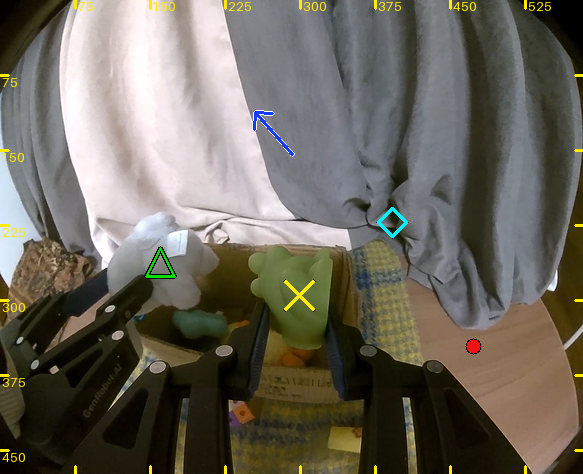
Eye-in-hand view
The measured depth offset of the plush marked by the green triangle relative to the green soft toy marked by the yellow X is 3.1cm.
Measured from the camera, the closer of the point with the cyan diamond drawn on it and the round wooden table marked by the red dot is the round wooden table marked by the red dot.
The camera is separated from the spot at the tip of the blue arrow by 34.0cm.
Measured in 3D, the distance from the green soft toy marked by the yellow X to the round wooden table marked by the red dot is 38.7cm.
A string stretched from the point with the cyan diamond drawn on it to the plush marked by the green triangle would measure 42.6cm.
